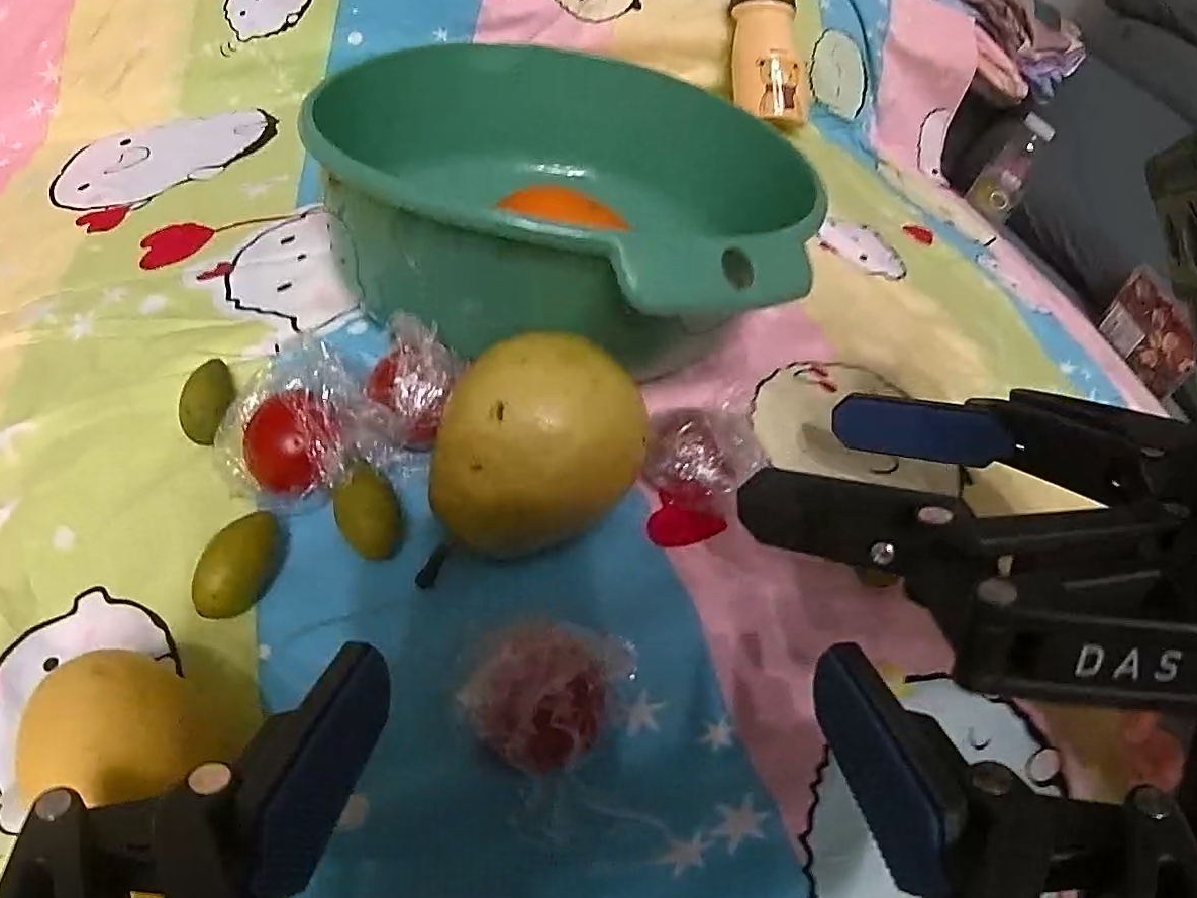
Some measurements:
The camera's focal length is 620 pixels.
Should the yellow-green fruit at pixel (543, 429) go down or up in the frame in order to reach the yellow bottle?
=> up
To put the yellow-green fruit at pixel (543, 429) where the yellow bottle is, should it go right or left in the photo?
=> right
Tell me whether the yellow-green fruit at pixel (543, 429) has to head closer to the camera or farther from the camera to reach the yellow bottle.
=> farther
